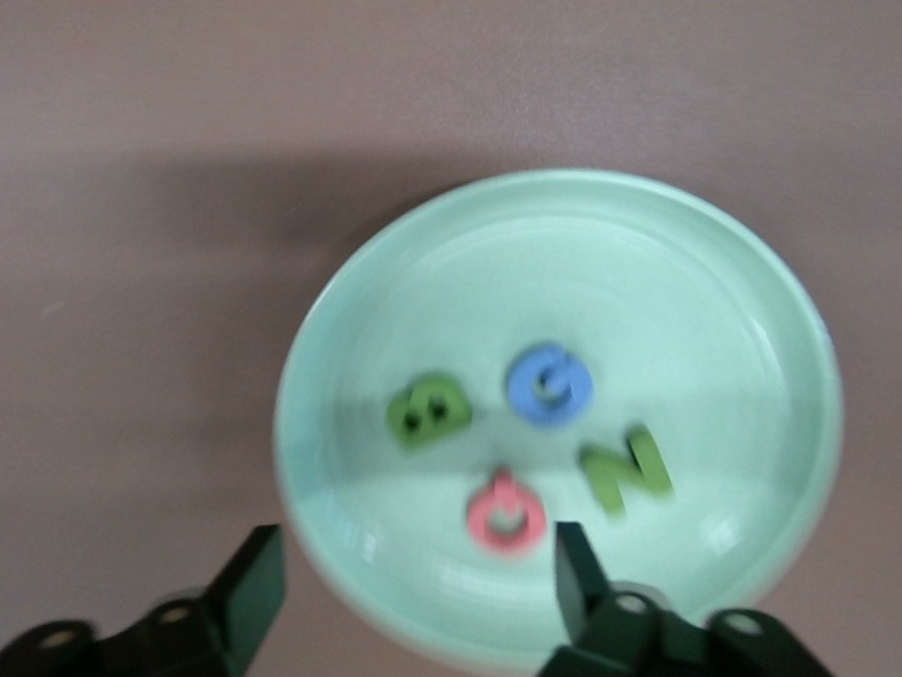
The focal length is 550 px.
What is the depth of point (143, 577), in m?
0.246
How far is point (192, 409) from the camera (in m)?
0.219
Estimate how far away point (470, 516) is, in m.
0.221
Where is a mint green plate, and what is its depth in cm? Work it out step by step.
Position in the image: (699, 337)
Opposite edges: (282, 489), (826, 333)
Size in pixels = sqrt((826 - 282)^2 + (489 - 333)^2) = 566 px
True size ≈ 19.4 cm
Distance = focal length * true size / size in pixels = 550 * 19.4 / 566 = 18.9 cm
